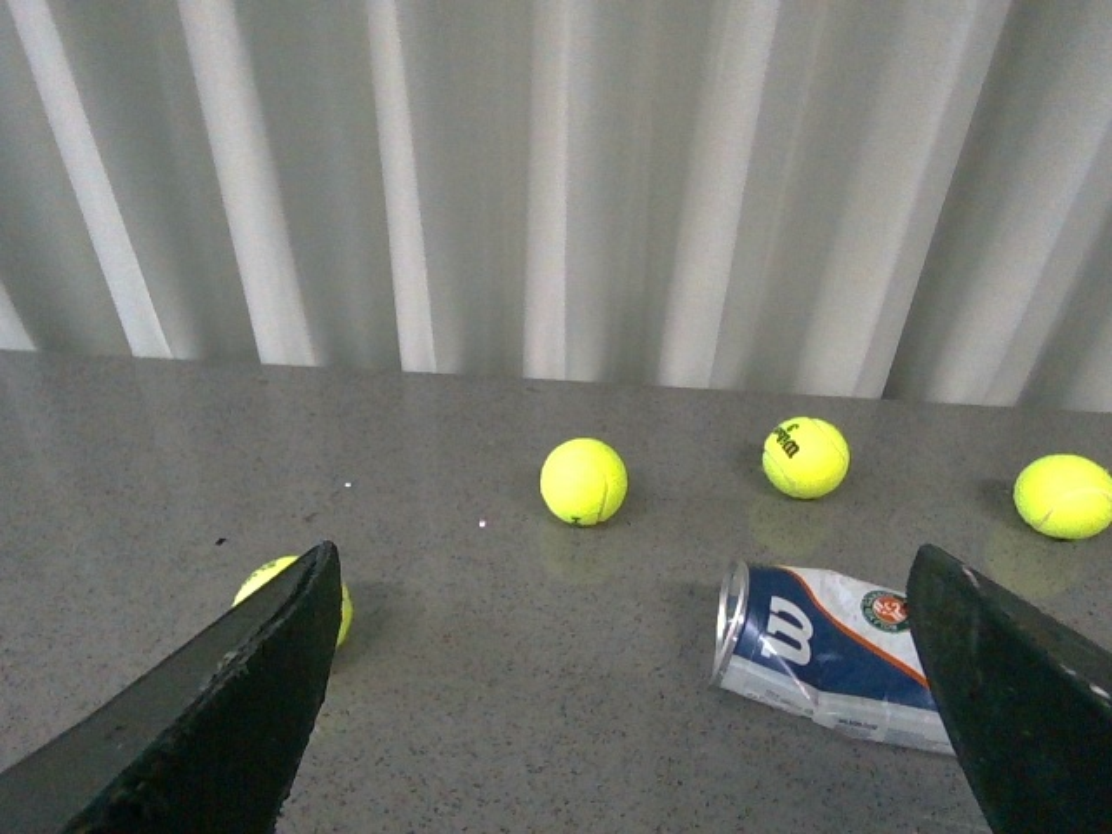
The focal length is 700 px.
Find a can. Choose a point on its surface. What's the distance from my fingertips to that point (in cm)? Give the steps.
Where the fingertips would meet: at (615, 573), depth: about 10.2 cm
Can: at (812, 642), depth: about 38.3 cm
Forward = object depth - fingertip depth = 38.3 - 10.2 = 28.1 cm
Right of the fingertips: about 13.4 cm
Down from the fingertips: about 9.8 cm
Distance = sqrt(forward^2 + right^2 + down^2) = sqrt(28.1^2 + 13.4^2 + 9.8^2) = 32.6 cm
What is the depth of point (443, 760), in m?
0.370
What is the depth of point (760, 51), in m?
0.576
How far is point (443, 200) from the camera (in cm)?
66.1
